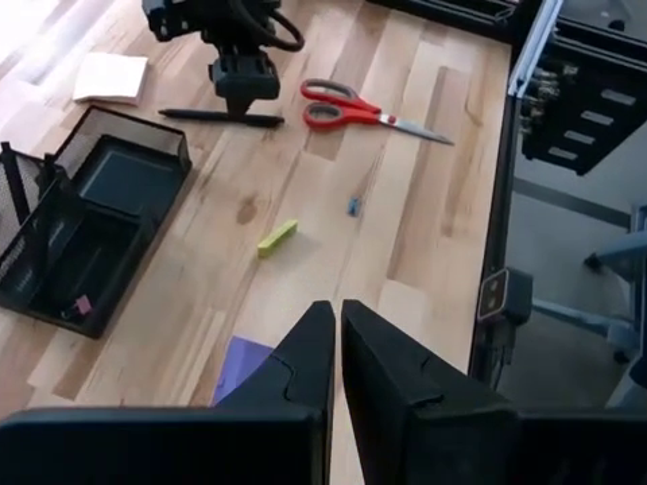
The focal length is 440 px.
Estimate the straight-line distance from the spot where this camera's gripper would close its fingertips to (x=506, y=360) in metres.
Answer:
0.322

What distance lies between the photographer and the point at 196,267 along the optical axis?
0.416 metres

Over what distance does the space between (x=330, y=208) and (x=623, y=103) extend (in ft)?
1.645

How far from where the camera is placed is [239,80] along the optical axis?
358 mm

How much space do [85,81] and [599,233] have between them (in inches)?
67.23

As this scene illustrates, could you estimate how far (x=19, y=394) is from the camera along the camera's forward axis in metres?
0.341

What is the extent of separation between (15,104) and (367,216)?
1.365 ft

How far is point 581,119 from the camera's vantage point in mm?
705

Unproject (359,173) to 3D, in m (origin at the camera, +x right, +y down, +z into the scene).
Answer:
(0.040, -0.078, 0.497)

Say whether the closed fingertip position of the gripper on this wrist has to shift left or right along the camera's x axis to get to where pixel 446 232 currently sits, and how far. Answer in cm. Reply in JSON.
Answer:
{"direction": "right", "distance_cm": 12.7}

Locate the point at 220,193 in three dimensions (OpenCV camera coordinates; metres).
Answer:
(-0.110, -0.052, 0.459)

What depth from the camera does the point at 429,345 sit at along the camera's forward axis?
0.413 metres

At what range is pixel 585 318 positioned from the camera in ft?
4.238

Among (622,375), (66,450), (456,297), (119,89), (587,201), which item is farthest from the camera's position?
(587,201)

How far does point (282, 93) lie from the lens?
1.770 ft

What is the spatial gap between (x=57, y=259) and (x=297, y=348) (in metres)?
0.357

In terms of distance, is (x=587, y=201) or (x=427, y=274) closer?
(x=427, y=274)

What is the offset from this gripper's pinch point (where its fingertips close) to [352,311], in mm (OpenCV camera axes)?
(1, -4, -11)

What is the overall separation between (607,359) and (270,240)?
1.356 m

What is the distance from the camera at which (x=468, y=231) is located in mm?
481

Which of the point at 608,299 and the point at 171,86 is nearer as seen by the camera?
the point at 171,86

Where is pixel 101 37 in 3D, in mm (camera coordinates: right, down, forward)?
(-284, -263, 543)

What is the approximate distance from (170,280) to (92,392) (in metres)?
0.114

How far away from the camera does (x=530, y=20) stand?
2.008 feet

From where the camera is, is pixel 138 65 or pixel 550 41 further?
pixel 550 41

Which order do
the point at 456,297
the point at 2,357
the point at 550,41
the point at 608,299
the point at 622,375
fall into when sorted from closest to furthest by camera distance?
the point at 2,357 → the point at 456,297 → the point at 550,41 → the point at 622,375 → the point at 608,299

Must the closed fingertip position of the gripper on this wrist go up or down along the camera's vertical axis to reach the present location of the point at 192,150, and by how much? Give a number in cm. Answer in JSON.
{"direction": "up", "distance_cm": 12.3}
